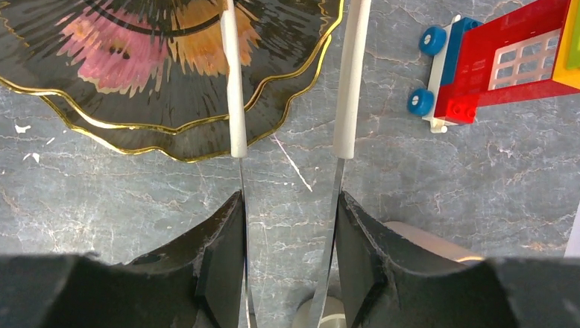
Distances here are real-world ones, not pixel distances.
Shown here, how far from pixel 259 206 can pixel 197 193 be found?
0.060 meters

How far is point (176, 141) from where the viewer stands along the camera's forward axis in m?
0.261

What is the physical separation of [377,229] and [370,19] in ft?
0.947

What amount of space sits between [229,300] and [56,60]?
238 millimetres

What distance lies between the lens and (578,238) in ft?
1.350

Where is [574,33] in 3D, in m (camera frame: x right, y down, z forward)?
(0.177, -0.081, 0.195)

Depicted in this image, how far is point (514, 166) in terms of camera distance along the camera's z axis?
37.5 centimetres

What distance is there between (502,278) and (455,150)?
36.1cm

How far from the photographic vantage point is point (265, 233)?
1.036 feet

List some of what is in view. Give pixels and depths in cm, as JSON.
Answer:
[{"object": "three-tier stand", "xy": [131, 142], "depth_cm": 25.2}]

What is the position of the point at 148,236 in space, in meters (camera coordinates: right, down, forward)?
(-0.128, 0.066, 0.294)

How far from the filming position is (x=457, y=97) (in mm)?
291

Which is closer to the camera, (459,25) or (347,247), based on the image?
(347,247)

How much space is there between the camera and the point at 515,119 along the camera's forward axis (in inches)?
14.64

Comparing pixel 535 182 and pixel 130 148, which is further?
pixel 535 182

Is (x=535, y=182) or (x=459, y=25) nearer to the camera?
(x=459, y=25)

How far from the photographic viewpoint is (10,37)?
0.231m

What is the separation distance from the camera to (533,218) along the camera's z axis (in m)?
0.386
